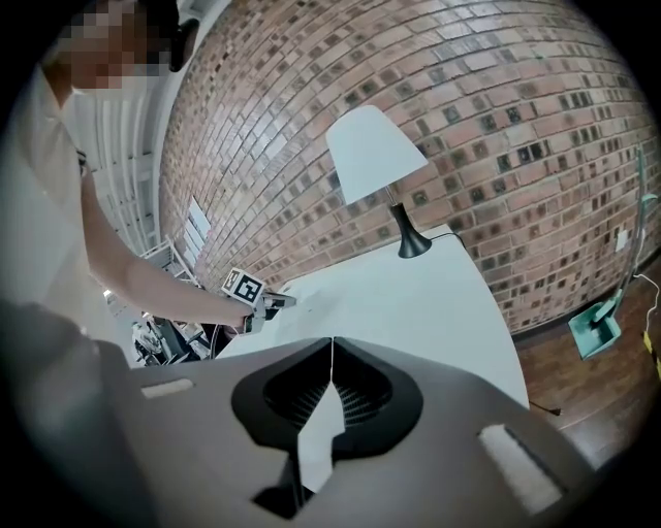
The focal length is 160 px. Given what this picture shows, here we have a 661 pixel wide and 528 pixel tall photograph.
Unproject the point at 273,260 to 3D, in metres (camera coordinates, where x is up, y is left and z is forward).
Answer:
(0.006, 0.327, 0.841)

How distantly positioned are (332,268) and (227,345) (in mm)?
545

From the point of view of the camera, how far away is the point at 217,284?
4.812ft

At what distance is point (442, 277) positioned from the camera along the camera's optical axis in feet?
0.835

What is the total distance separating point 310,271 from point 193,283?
212.1cm

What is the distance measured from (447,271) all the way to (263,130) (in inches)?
30.03

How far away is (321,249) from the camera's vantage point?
2.183ft

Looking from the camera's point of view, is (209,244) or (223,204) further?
(209,244)

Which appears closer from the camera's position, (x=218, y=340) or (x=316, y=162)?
(x=316, y=162)

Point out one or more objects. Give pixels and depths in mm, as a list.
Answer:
- table (413, 300): 255 mm

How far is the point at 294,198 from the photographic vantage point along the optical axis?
59.0cm

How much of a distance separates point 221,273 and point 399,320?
153.9 centimetres

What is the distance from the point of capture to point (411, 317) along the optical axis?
0.227 meters

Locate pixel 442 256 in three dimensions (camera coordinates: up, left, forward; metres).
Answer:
(0.011, -0.249, 0.304)

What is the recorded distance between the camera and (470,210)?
36.4 centimetres

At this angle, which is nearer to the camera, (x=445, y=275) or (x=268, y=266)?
(x=445, y=275)

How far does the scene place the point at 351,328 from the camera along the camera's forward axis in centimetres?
28.3

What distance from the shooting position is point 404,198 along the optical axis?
0.436 meters
